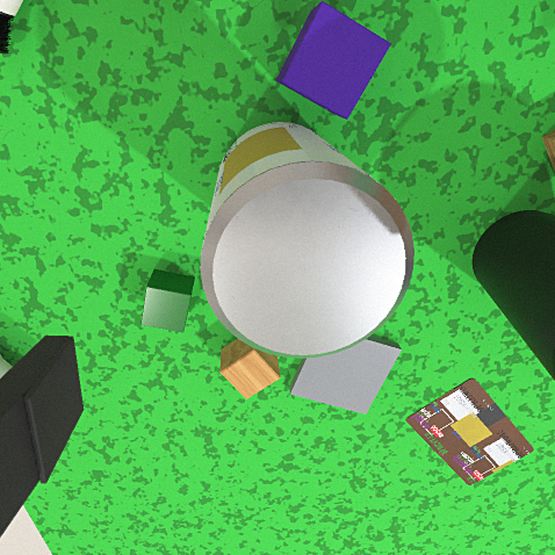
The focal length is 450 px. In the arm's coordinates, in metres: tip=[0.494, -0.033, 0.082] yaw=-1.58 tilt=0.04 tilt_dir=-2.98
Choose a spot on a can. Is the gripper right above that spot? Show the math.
Can: pixel (302, 245)
Where the gripper would land: (302, 289)
Error right in the image ≈ 0.000 m
Error up in the image ≈ 0.015 m
Image right, in the arm's axes = (cos(yaw), sin(yaw)) = (cos(-1.58), sin(-1.58)) = (-0.009, -1.000)
Image up, in the arm's axes = (-sin(yaw), cos(yaw)) = (1.000, -0.009)
Move = error right * image right + error up * image up = 0.000 * (-0.009, -1.000) + 0.015 * (1.000, -0.009) = (0.015, 0.000) m
Target = tip + move = (0.494, -0.033) + (0.015, 0.000) = (0.509, -0.033) m
Length of the move = sqrt(0.015^2 + 0.000^2) = 0.015 m
Lined up (within 0.02 m)? 0.015 < 0.02, so yes
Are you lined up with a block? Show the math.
Block: pixel (167, 301)
Where the gripper would land: (302, 289)
Error right in the image ≈ -0.058 m
Error up in the image ≈ -0.055 m
Image right, in the arm's axes = (cos(yaw), sin(yaw)) = (cos(-1.58), sin(-1.58)) = (-0.009, -1.000)
Image up, in the arm's axes = (-sin(yaw), cos(yaw)) = (1.000, -0.009)
Move = error right * image right + error up * image up = -0.058 * (-0.009, -1.000) + (-0.055) * (1.000, -0.009) = (-0.054, 0.058) m
Target = tip + move = (0.494, -0.033) + (-0.054, 0.058) = (0.440, 0.025) m
Length of the move = sqrt((-0.054)^2 + 0.058^2) = 0.079 m
Lined up (within 0.02 m)? 0.079 >= 0.02, so no
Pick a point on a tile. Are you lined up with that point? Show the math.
Tile: pixel (346, 374)
Where the gripper would land: (302, 289)
Error right in the image ≈ 0.051 m
Error up in the image ≈ -0.116 m
Image right, in the arm's axes = (cos(yaw), sin(yaw)) = (cos(-1.58), sin(-1.58)) = (-0.009, -1.000)
Image up, in the arm's axes = (-sin(yaw), cos(yaw)) = (1.000, -0.009)
Move = error right * image right + error up * image up = 0.051 * (-0.009, -1.000) + (-0.116) * (1.000, -0.009) = (-0.116, -0.050) m
Target = tip + move = (0.494, -0.033) + (-0.116, -0.050) = (0.378, -0.083) m
Length of the move = sqrt((-0.116)^2 + (-0.050)^2) = 0.126 m
Lined up (within 0.02 m)? 0.126 >= 0.02, so no
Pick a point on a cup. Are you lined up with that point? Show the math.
Cup: pixel (548, 287)
Where the gripper would land: (302, 289)
Error right in the image ≈ 0.111 m
Error up in the image ≈ -0.020 m
Image right, in the arm's axes = (cos(yaw), sin(yaw)) = (cos(-1.58), sin(-1.58)) = (-0.009, -1.000)
Image up, in the arm's axes = (-sin(yaw), cos(yaw)) = (1.000, -0.009)
Move = error right * image right + error up * image up = 0.111 * (-0.009, -1.000) + (-0.020) * (1.000, -0.009) = (-0.021, -0.111) m
Target = tip + move = (0.494, -0.033) + (-0.021, -0.111) = (0.473, -0.144) m
Length of the move = sqrt((-0.021)^2 + (-0.111)^2) = 0.113 m
Lined up (within 0.02 m)? 0.113 >= 0.02, so no
